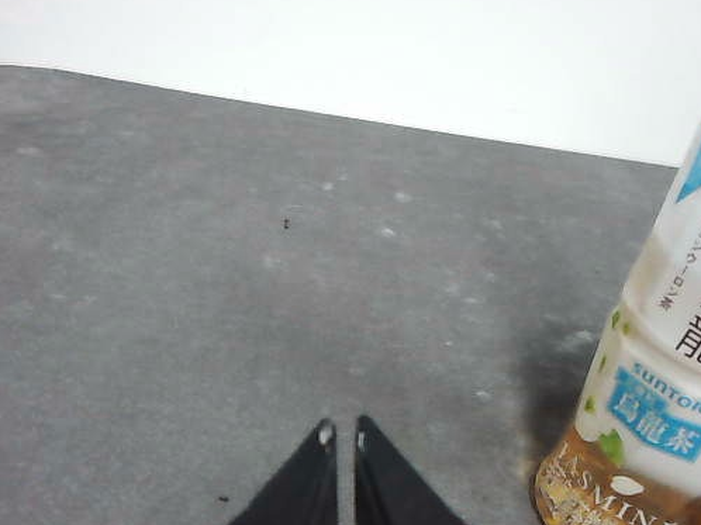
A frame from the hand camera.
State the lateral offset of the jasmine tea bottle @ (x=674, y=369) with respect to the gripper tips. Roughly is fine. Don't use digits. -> Right eleven centimetres
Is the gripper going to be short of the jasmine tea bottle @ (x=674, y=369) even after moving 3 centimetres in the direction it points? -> Yes
